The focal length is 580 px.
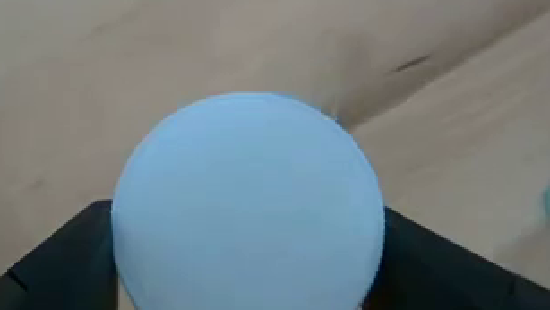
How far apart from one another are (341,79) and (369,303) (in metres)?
0.24

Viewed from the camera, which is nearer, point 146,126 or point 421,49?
point 146,126

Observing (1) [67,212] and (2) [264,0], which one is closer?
(1) [67,212]

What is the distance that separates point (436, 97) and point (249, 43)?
9.8cm

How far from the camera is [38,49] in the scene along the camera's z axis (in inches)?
11.05

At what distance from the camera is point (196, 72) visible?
304mm

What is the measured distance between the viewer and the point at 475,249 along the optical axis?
11.68 inches

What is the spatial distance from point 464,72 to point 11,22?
227 millimetres

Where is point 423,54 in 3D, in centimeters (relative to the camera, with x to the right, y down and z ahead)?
(8.2, -5.7, 34.1)

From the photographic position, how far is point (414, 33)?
340 mm

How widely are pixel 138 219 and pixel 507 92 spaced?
0.25 m

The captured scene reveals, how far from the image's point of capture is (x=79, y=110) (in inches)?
11.28

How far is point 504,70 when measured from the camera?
0.995ft

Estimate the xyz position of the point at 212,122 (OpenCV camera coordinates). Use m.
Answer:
(-0.011, -0.006, 0.098)

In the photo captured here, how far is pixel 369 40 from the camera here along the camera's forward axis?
332mm

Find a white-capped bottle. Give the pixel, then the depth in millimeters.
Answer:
[249,221], 94 millimeters

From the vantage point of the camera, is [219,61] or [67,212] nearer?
[67,212]

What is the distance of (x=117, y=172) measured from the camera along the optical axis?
0.957 feet
